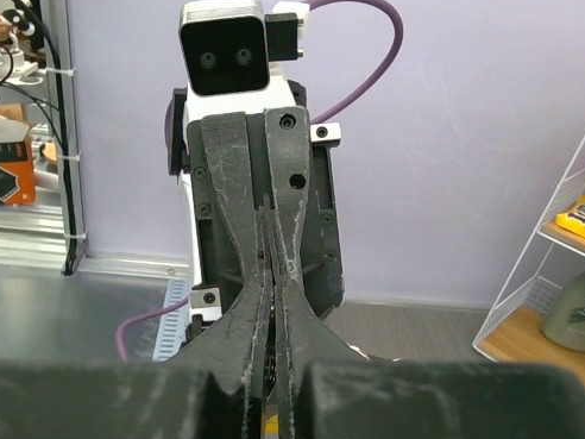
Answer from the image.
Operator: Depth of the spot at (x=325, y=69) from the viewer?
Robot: about 700 mm
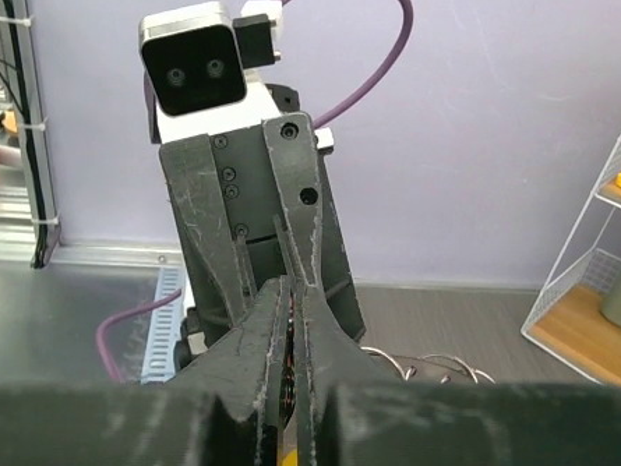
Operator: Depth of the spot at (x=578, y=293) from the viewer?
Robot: about 868 mm
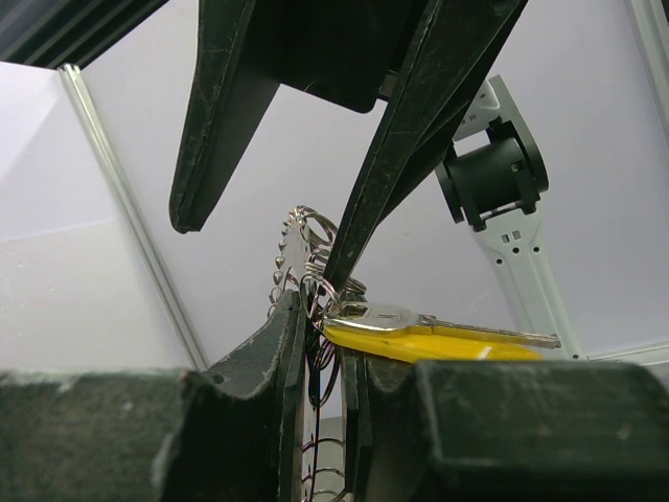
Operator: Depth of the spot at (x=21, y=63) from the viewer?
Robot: about 884 mm
